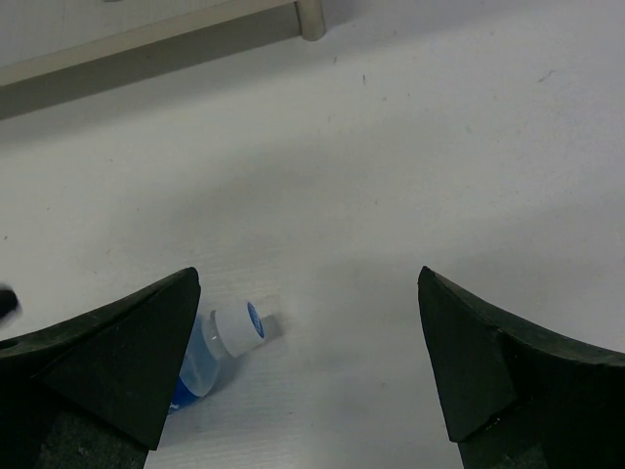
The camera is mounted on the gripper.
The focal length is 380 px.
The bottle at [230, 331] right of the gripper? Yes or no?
no
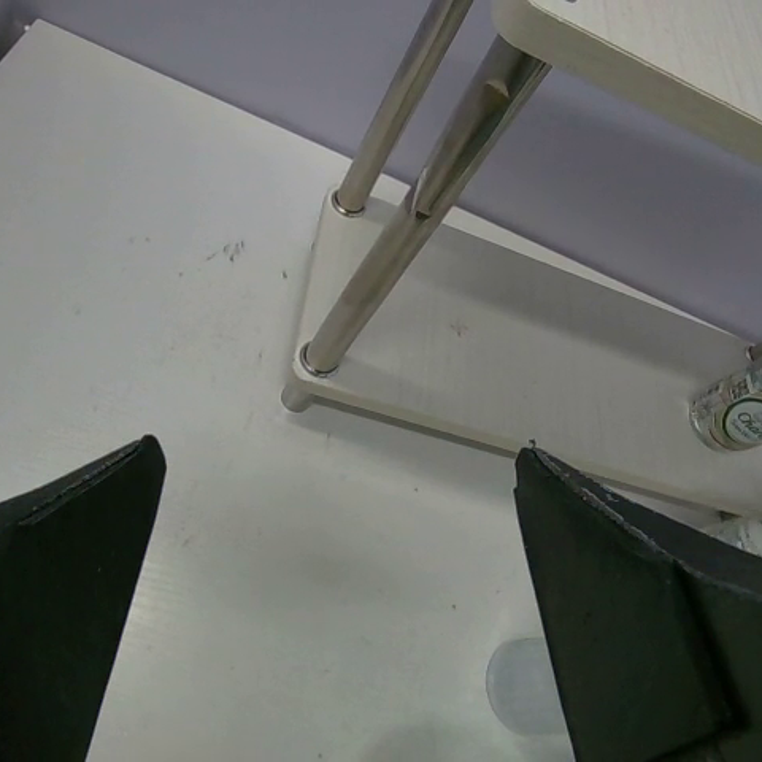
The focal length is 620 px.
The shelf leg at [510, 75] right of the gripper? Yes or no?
yes
